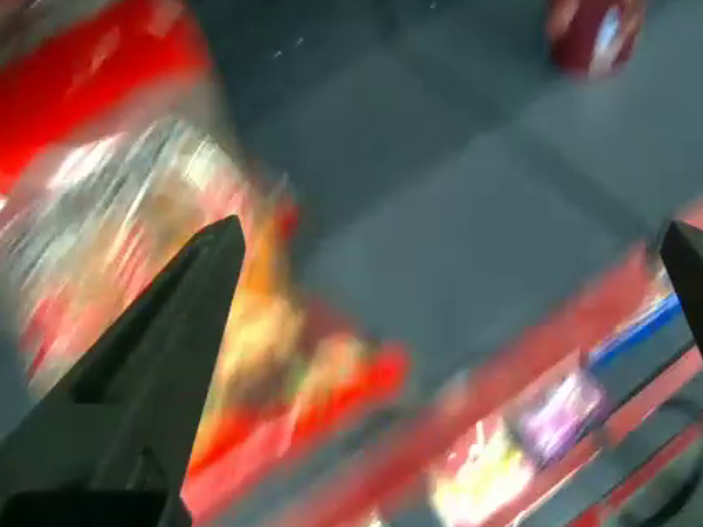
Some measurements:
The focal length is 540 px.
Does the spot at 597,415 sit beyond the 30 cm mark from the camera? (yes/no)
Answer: yes
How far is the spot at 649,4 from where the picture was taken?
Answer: 41.3 cm
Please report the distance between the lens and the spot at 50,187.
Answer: 30.1 cm
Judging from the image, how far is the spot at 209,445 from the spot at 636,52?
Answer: 39.4 cm
